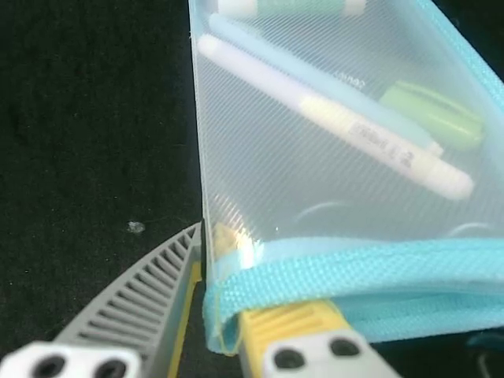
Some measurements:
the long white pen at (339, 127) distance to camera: 0.181 m
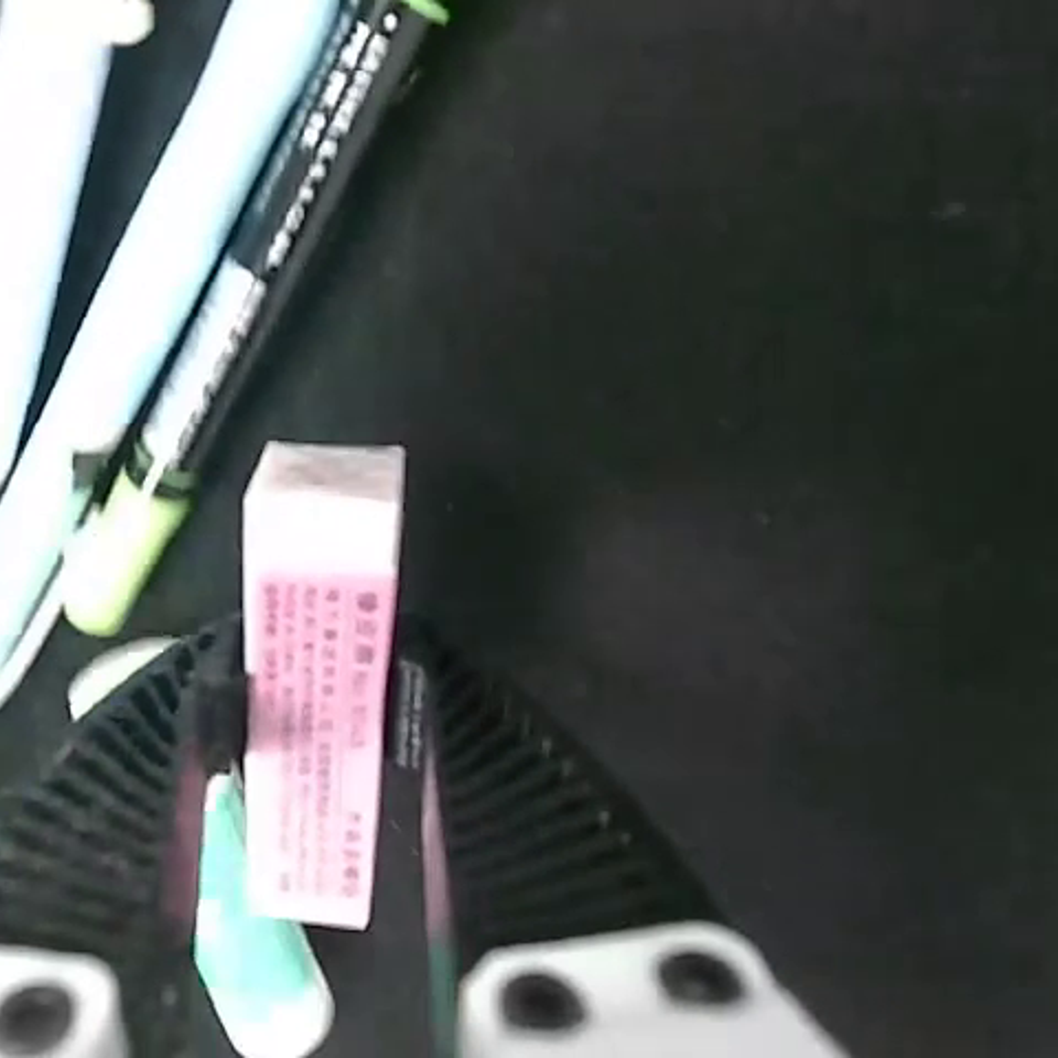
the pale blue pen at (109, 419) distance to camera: 0.139 m
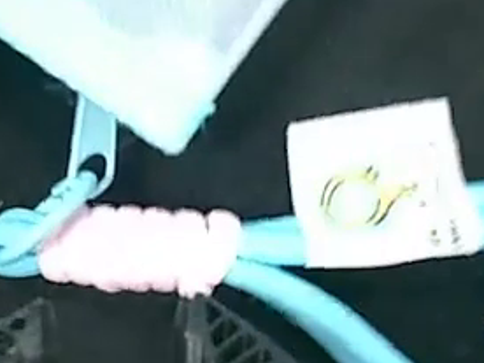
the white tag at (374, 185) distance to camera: 0.147 m
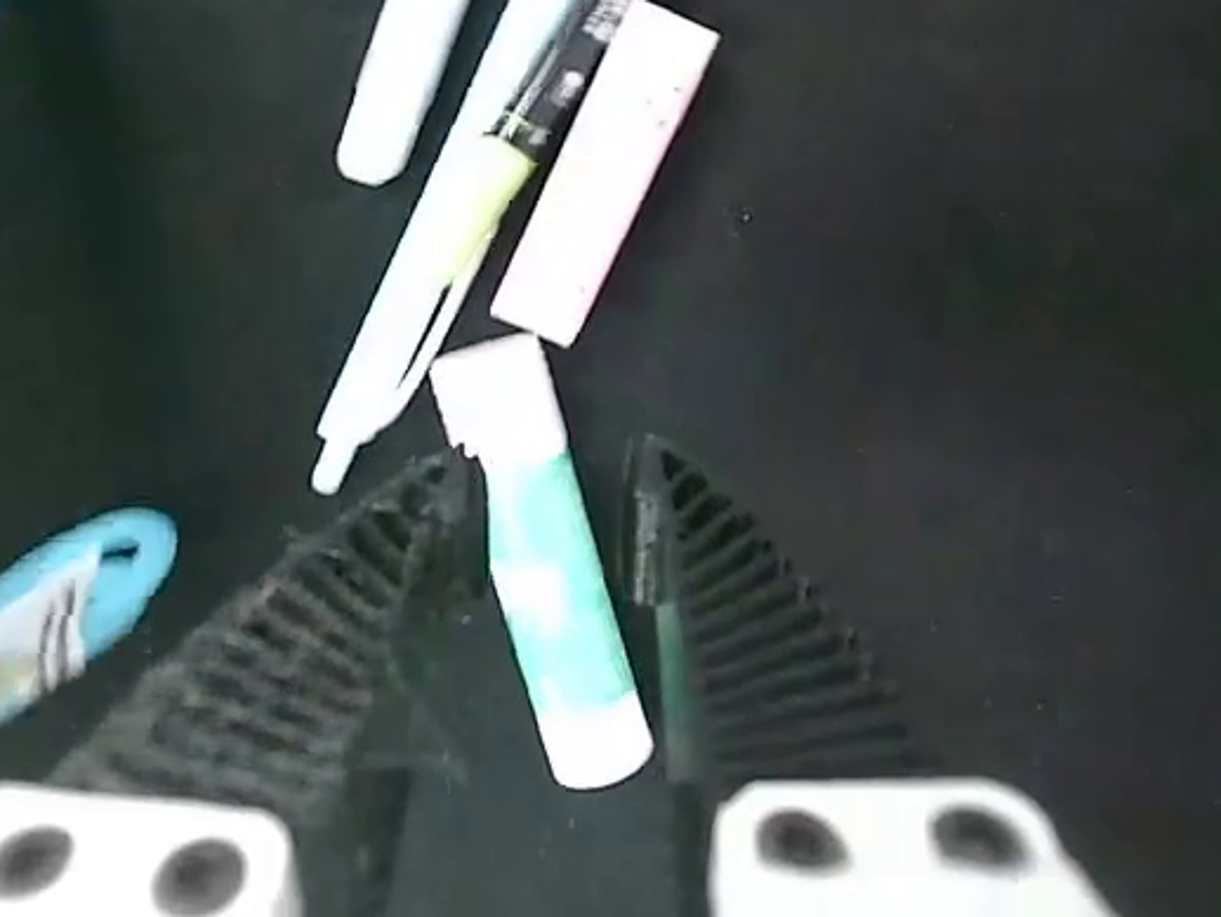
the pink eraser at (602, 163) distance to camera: 0.188 m
